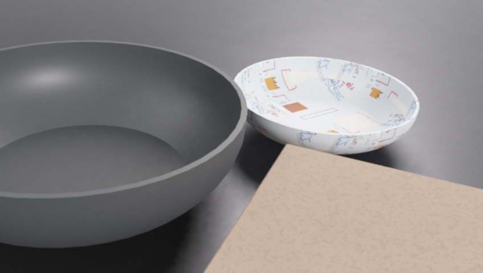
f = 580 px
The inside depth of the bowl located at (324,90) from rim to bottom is 2.1 cm.
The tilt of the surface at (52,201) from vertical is 1 degree.
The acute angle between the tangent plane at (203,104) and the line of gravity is 26 degrees.
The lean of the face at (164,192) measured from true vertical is 3 degrees.
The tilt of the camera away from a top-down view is 61 degrees.
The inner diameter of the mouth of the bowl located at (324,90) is 10.5 cm.
